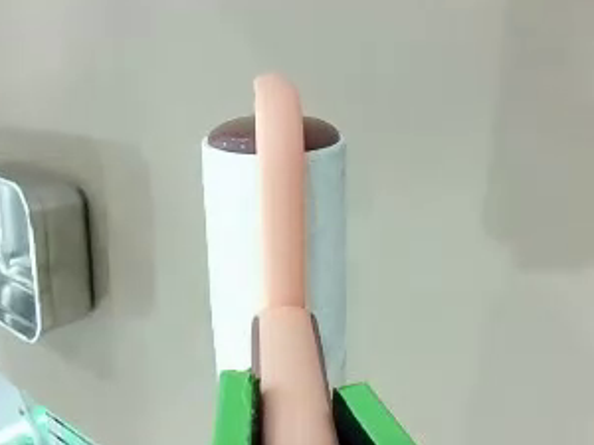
How do point (470, 26) and point (193, 351) compare, which is closer to the camera?
point (470, 26)

Point (395, 384) is how far from the camera? Report lengths in m. No need to be exact. Number only.
0.37

Please tell me the depth of point (440, 177) as seen from the camera. Report lengths in m. No need to be exact. Number only.
0.33

distance from camera to point (288, 353)? Report lengths in m. No need to be exact. Number only.
0.16

Distance from point (44, 0) to point (462, 149)? Report lengths in m. No need to be exact. Number only.
0.38

